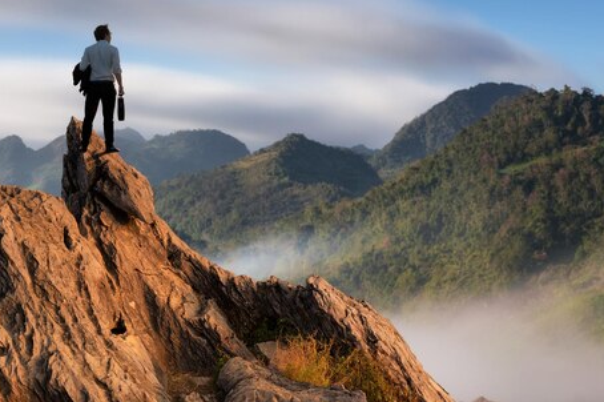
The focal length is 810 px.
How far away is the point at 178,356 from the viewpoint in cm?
1622

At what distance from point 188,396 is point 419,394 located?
546 cm

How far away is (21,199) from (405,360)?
8837 mm

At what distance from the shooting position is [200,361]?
1616 centimetres

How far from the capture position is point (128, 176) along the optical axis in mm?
18279

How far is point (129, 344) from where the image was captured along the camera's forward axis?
48.2 feet

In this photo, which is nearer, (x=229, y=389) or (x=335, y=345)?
(x=229, y=389)

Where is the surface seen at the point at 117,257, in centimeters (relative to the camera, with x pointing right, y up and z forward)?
(-394, -121, 1716)

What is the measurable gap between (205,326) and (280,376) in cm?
265

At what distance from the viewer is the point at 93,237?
690 inches

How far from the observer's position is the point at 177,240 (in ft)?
64.3

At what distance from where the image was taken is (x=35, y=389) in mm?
13016

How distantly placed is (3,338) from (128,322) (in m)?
2.95

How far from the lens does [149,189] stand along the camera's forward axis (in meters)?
18.8

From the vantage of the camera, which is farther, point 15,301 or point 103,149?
point 103,149

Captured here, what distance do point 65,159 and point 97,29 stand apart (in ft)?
11.1

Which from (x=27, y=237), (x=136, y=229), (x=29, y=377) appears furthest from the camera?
(x=136, y=229)

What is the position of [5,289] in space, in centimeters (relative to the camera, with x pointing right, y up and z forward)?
(-546, -163, 1474)

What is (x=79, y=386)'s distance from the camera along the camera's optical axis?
1295 centimetres

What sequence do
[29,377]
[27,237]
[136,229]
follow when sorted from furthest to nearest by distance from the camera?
[136,229] > [27,237] > [29,377]

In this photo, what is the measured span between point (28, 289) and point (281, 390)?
509 centimetres

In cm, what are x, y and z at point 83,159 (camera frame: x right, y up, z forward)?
(-509, 97, 1862)
